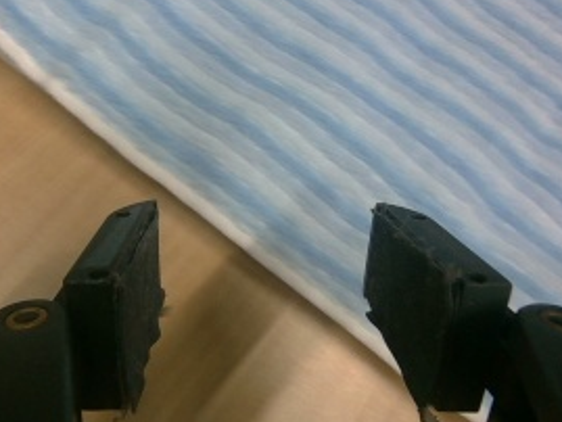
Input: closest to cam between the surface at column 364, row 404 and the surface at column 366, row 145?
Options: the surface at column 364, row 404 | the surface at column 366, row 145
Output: the surface at column 364, row 404
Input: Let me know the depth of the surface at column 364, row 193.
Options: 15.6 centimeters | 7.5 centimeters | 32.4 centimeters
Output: 15.6 centimeters
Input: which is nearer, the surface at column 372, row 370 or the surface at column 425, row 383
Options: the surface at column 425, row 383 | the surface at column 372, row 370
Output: the surface at column 425, row 383
